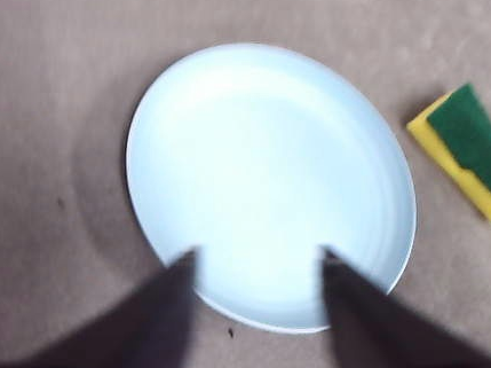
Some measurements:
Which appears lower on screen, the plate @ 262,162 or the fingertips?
The fingertips are lower in the photo.
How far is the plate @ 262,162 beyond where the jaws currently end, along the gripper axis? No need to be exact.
About 0.22 meters, forward only.
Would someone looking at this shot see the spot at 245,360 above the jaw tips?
No.
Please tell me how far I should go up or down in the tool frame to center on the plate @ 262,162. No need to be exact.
Move 0.06 meters down.
